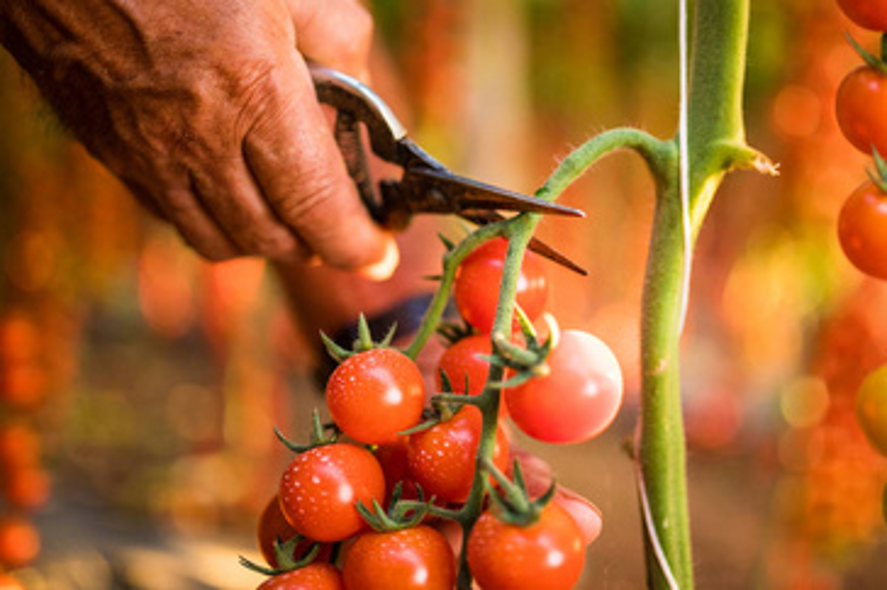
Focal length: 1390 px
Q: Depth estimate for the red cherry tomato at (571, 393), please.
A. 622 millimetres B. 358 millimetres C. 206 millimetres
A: B.
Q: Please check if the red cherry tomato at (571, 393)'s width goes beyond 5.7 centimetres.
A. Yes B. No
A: B.
